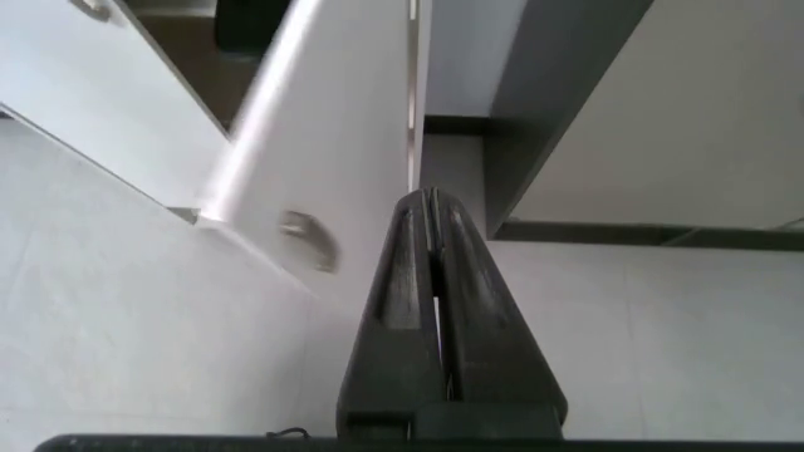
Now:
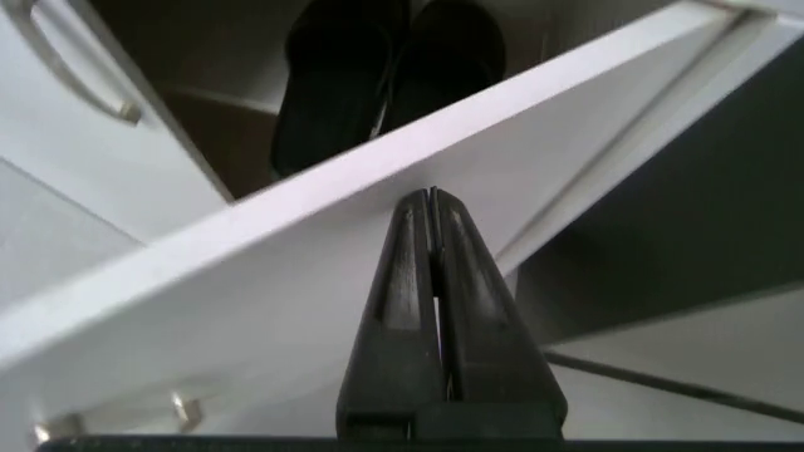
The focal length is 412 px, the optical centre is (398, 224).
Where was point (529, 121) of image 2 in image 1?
out of view
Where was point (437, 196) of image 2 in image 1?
on the gripper
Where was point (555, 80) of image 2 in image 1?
out of view
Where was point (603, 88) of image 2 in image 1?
out of view
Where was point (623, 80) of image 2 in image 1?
out of view
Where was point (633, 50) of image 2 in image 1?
out of view
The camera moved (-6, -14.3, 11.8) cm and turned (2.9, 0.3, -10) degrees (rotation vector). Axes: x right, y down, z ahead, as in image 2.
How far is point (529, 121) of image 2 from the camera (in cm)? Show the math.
Match in image 1: out of view, so can't triangulate
Depth by eye ≈ 16.2 cm
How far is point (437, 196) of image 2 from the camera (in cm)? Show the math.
Match in image 1: it moves with the camera, so can't triangulate
Depth by eye ≈ 15.9 cm
